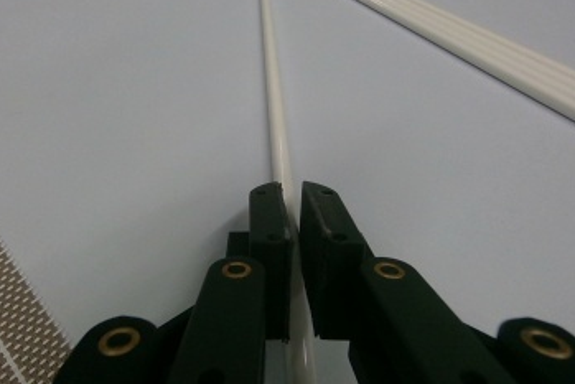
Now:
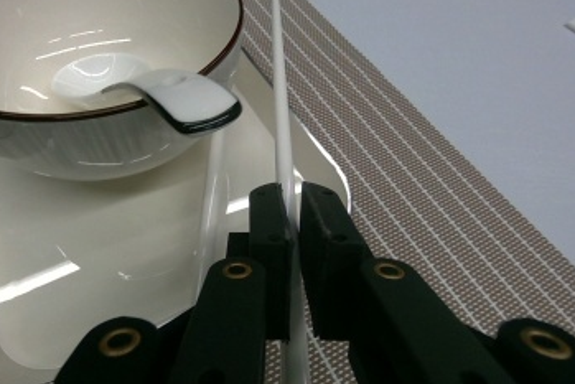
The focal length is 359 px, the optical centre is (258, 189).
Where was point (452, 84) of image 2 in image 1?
[92, 145]
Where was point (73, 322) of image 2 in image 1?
out of view
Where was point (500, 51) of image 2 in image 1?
[202, 51]
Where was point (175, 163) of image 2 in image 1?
out of view
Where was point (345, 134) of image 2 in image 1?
out of view
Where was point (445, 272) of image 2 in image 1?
out of view
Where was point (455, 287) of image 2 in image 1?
out of view
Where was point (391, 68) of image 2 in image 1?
out of view
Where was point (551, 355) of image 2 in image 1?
on the gripper
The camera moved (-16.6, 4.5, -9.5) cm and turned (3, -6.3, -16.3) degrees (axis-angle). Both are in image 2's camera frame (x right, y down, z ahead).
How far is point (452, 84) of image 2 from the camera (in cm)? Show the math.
In image 1: (92, 145)
Lens distortion: small
Corrected for the turn = (92, 145) rotated by (-3, 6.3, 16.3) degrees = (154, 128)
Disparity in x = 154 - 452 = -298 px
Pixels from centre = 154 - 258 = -104 px
Depth = (focal length · move right - pixels from centre · move ahead) / disparity = (359 · (-16.6) - (-104) · (-9.5)) / (-298) = (-5959.4 - 988) / (-298) = -6947.4 / (-298) = 23.3 cm
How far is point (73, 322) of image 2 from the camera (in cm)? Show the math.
In image 1: out of view, so can't triangulate
Depth by eye ≈ 12.8 cm
